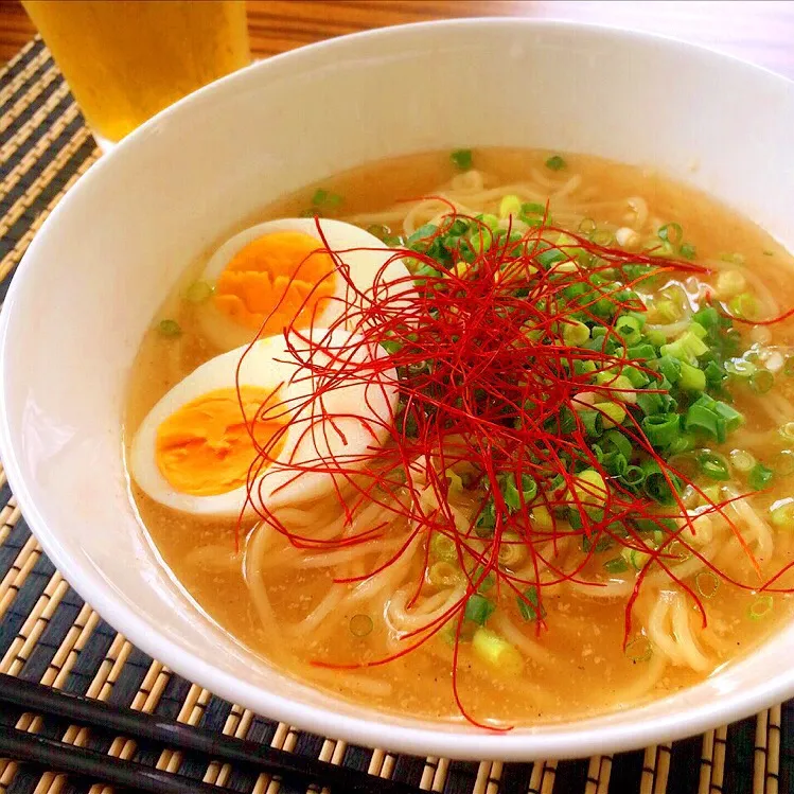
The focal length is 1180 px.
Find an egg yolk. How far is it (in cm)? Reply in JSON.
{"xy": [216, 440], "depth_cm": 22.9}
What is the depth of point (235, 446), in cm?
22.8
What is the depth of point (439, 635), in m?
0.213
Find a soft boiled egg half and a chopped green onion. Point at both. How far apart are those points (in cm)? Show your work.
Soft boiled egg half: at (269, 411), depth ≈ 23.1 cm
Chopped green onion: at (497, 652), depth ≈ 20.9 cm
Gap in the image plane ≈ 6.0 cm
Depth gap = 23.1 − 20.9 = 2.2 cm
Total distance = √(gap in the image plane² + depth gap²) = √(6.0² + 2.2²) = 6.4 cm
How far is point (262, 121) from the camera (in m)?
0.262
